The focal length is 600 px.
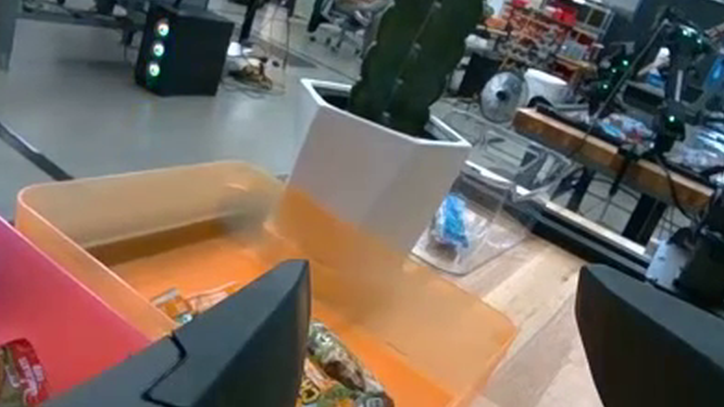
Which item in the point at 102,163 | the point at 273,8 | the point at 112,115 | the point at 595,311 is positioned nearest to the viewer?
the point at 595,311

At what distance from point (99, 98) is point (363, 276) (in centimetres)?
294.2

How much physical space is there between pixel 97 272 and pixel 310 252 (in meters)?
0.186

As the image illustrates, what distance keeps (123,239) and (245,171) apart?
0.110 m

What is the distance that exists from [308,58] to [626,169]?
3292 millimetres

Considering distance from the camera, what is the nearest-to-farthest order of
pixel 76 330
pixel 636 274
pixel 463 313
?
1. pixel 76 330
2. pixel 463 313
3. pixel 636 274

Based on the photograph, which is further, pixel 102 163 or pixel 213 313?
pixel 102 163

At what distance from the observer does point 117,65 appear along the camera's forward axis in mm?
3615

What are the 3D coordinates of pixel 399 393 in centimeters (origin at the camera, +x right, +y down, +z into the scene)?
(2.5, 12.5, 39.7)

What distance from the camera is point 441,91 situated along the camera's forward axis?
1.522 feet

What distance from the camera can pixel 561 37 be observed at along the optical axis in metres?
4.234

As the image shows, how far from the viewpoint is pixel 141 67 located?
347.1cm

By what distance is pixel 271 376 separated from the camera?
0.084 m

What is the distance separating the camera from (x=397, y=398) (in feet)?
1.286

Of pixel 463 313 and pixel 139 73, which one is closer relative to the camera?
pixel 463 313

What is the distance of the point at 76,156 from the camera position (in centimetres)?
240.0

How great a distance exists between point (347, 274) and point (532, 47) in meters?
4.231

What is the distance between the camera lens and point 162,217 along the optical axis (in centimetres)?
43.8

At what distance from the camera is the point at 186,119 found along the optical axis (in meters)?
3.167

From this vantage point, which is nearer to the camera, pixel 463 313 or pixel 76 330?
pixel 76 330

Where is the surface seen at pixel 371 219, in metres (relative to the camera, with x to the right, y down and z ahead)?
(0.008, 0.012, 0.450)

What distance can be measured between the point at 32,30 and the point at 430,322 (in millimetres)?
4035

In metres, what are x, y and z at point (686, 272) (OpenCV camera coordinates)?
(0.378, 0.081, 0.674)
